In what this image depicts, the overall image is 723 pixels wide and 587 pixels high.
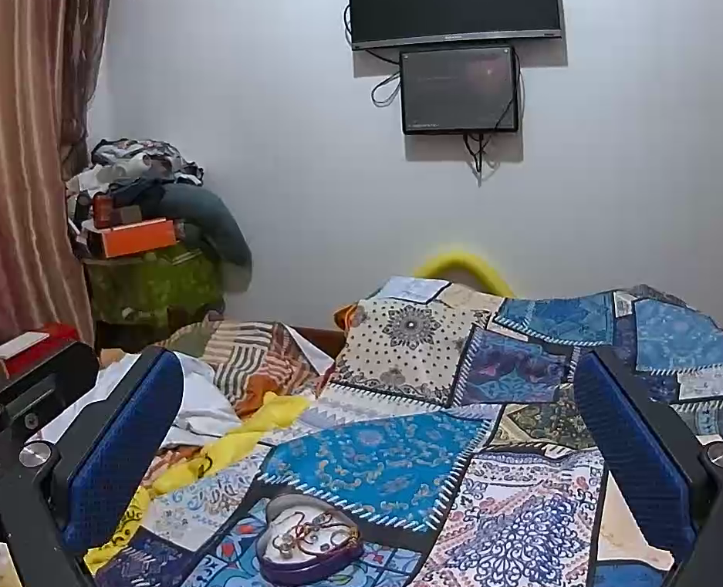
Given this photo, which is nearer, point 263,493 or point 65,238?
point 263,493

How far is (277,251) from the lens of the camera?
6.341ft

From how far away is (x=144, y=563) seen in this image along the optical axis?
0.433 meters

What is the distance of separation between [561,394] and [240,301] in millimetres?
1645

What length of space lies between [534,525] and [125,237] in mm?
1584

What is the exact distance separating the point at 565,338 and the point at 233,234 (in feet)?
4.469

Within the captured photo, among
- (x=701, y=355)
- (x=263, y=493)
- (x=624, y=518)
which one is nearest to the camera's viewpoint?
(x=624, y=518)

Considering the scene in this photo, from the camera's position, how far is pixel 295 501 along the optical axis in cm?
45.5

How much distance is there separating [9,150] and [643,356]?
2.143 metres

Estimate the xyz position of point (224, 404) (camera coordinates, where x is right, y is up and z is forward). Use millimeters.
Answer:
(-300, -252, 1013)

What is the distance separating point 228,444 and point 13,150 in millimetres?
1626

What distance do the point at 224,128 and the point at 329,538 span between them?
1777 mm

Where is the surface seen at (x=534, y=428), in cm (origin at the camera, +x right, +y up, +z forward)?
(23.4, -19.2, 61.3)

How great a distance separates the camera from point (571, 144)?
1.425 metres

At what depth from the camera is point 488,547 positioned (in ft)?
1.198

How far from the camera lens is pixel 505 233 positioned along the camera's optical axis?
1.605m

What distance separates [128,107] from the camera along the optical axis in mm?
1980

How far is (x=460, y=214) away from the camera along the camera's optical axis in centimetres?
163.8

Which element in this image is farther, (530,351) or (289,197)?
(289,197)

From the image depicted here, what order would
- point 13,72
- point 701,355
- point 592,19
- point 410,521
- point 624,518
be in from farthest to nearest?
point 13,72 → point 592,19 → point 701,355 → point 410,521 → point 624,518

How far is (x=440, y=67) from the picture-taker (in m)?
1.421

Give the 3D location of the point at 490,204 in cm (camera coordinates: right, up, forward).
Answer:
(44.6, 30.3, 158.9)
